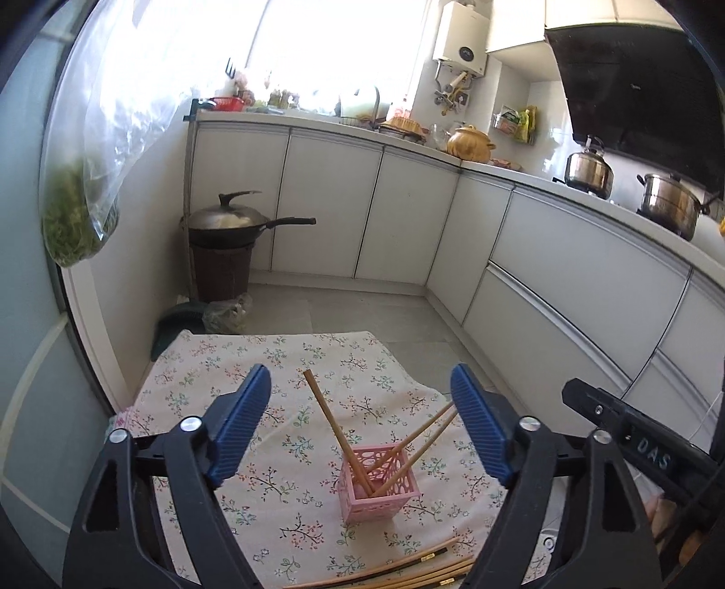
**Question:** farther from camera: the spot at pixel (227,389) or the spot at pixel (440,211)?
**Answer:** the spot at pixel (440,211)

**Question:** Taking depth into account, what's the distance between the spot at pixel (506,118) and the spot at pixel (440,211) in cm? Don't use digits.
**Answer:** seventy-seven centimetres

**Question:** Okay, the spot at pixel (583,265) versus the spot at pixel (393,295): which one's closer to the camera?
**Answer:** the spot at pixel (583,265)

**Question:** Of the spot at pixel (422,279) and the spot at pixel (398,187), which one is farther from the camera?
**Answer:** the spot at pixel (422,279)

